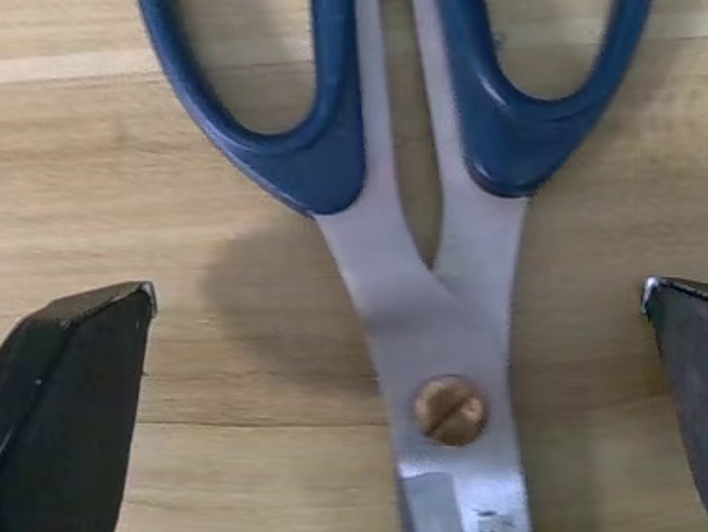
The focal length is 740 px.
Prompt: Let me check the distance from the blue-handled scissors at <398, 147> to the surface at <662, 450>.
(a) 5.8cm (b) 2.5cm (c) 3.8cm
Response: (a) 5.8cm

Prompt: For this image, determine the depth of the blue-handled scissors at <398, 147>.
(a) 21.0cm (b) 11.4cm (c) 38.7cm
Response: (b) 11.4cm

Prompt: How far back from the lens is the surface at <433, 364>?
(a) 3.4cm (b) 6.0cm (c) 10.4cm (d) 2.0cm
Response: (c) 10.4cm

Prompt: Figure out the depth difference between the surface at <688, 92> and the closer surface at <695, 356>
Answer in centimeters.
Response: 2.1cm

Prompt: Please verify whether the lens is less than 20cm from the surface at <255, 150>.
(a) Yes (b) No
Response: (a) Yes

